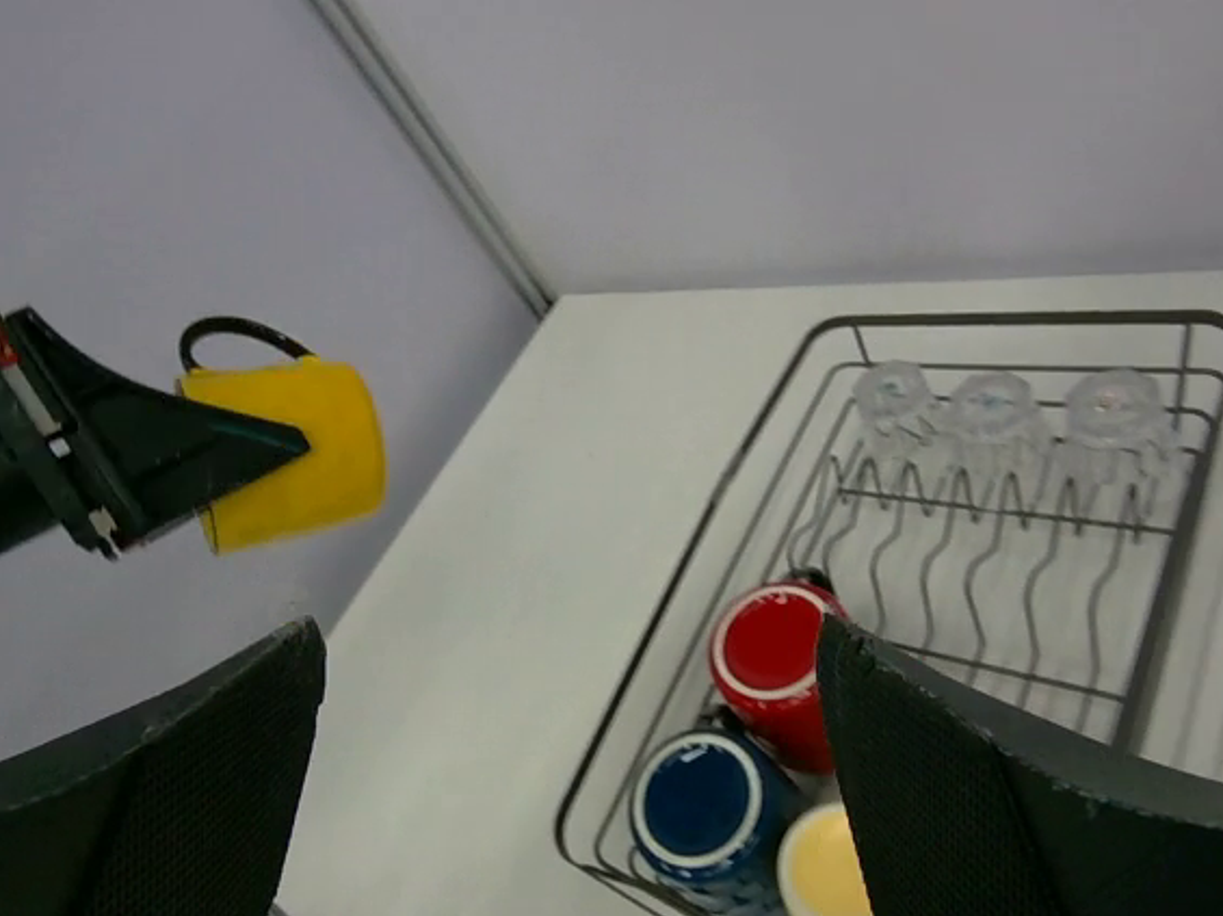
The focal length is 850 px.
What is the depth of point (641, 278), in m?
0.936
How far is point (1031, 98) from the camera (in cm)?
56.9
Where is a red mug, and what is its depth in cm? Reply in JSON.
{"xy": [765, 637], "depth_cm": 46.8}
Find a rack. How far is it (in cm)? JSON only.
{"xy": [1029, 583], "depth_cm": 51.9}
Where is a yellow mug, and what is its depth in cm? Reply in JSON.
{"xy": [336, 483], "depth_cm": 39.5}
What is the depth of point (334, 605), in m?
0.931
